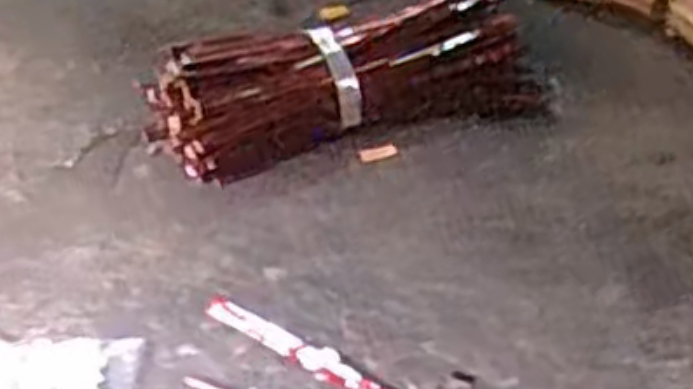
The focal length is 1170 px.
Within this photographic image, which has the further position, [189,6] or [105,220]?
[189,6]

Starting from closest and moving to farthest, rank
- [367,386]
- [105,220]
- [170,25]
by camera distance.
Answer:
1. [367,386]
2. [105,220]
3. [170,25]

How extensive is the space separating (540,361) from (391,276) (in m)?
0.10

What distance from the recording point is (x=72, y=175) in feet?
2.56

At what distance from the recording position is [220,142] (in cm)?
77.9

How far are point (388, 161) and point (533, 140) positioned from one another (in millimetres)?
96

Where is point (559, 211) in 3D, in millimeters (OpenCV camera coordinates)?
(131, 10, 743)

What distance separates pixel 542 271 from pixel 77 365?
282 mm

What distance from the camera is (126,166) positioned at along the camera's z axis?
2.587 feet

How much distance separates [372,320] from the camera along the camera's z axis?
0.71 m

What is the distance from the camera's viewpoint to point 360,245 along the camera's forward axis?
29.48 inches

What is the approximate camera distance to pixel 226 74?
2.581 ft

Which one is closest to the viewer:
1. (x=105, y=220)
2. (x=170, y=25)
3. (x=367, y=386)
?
(x=367, y=386)

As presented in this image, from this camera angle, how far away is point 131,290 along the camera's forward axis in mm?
727

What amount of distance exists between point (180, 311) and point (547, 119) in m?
0.28

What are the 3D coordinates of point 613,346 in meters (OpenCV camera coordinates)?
(0.150, 0.086, 0.687)

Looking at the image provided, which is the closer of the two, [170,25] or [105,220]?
[105,220]

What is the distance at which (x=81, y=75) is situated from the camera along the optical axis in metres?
0.82

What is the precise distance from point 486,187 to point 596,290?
106mm

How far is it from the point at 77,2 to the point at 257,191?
22.0cm

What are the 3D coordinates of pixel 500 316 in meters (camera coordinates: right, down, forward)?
(0.089, 0.071, 0.703)

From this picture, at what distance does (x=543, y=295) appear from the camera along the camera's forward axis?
2.322ft
